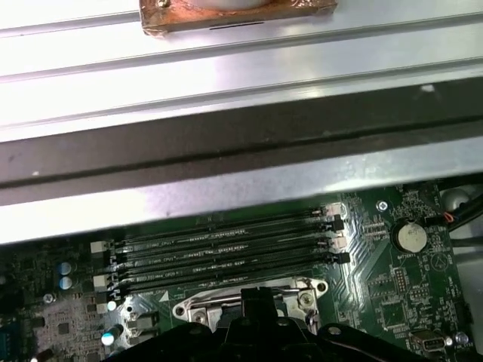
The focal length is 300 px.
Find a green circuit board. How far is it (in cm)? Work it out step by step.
Position in the image: (391, 293)
Opposite edges: (15, 280), (456, 268)
Apparent span = √((456 − 15)² + (280 − 268)²) = 441 px
Physical span ≈ 29.5 cm
Depth = focal length × physical span ÷ apparent span = 300 × 29.5 ÷ 441 = 20.1 cm
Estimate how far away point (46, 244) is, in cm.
19.5
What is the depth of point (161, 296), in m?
0.194
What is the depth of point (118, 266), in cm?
18.9
